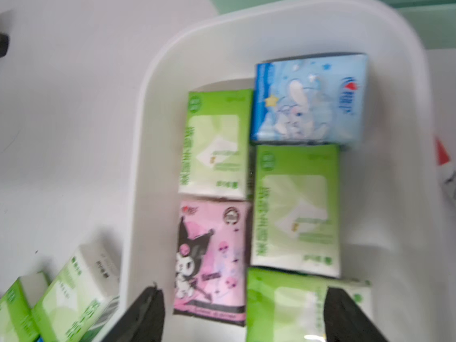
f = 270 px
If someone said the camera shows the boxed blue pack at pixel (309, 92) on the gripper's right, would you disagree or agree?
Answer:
agree
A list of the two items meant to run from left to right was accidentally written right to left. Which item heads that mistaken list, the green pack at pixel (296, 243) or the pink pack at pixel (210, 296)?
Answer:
the green pack
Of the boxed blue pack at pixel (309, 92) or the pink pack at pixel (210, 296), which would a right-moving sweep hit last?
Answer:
the boxed blue pack
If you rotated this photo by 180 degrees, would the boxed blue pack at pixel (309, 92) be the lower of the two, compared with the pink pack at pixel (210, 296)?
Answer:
yes
